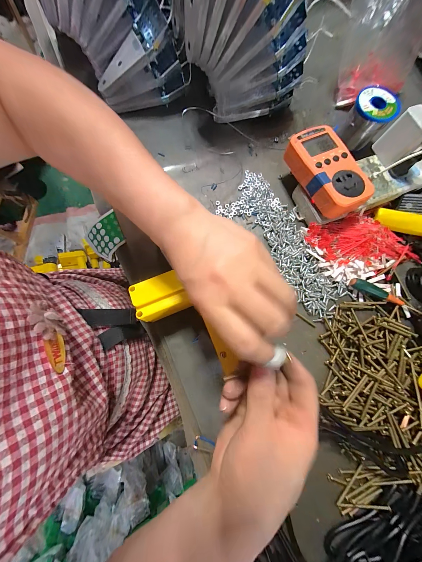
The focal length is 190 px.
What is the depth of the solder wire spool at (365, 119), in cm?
31.4
